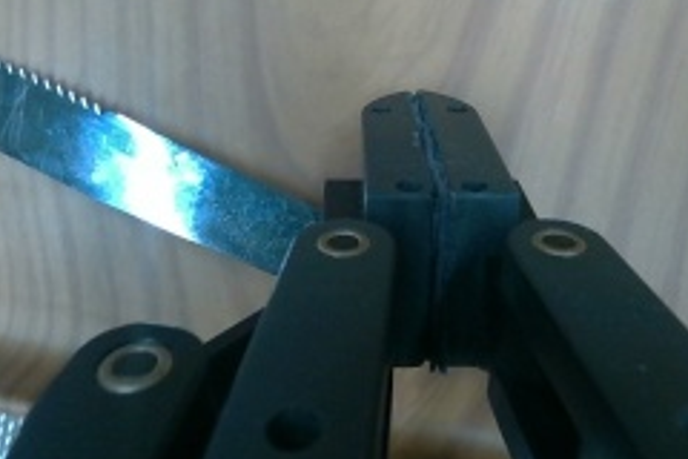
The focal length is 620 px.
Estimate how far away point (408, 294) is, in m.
0.082
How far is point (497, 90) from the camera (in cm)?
10.7
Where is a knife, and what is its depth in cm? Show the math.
Location: (70, 162)
Endpoints: (46, 173), (83, 96)
Size in pixels = sqrt((83 - 46)^2 + (173 - 96)^2) = 85 px
True size ≈ 1.5 cm
Depth = focal length * true size / size in pixels = 620 * 1.5 / 85 = 10.9 cm
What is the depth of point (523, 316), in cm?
7.0
